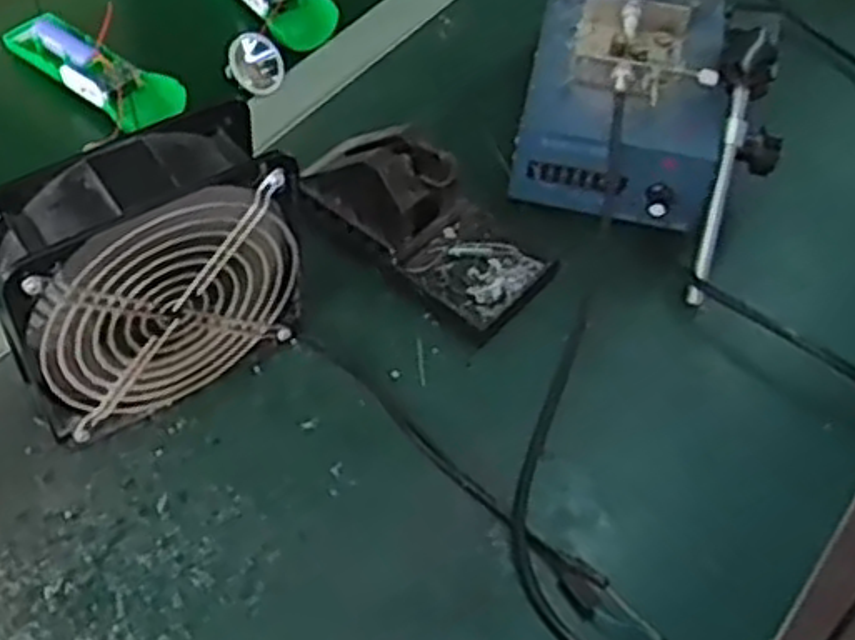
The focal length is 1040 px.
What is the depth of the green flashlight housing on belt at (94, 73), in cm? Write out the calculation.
Edge pixels: (10, 30), (176, 116)
Physical size ≈ 13.2 cm
Size in the image = sqrt((176 - 10)^2 + (116 - 30)^2) = 187 px
Depth = focal length * physical size / size in the image = 1040 * 13.2 / 187 = 73.4 cm
